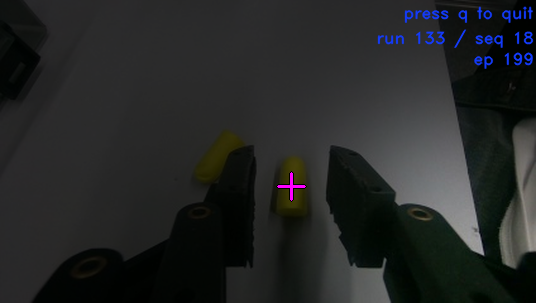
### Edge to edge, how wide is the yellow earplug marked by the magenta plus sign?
1.1 cm

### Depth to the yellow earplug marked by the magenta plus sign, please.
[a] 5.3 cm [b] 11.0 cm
[b] 11.0 cm

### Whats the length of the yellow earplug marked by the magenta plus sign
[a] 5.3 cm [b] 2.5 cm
[b] 2.5 cm

